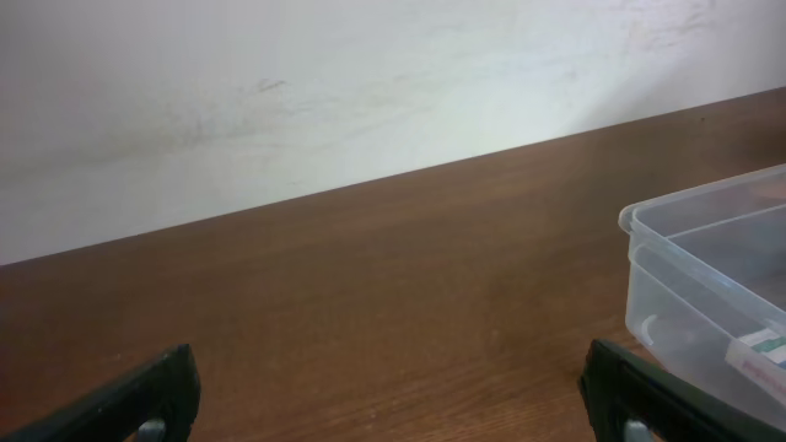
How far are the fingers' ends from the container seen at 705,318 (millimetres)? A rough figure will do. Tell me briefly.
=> Around 226 mm, I'd say.
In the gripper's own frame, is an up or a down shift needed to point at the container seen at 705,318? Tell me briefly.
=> It's down in the gripper's frame.
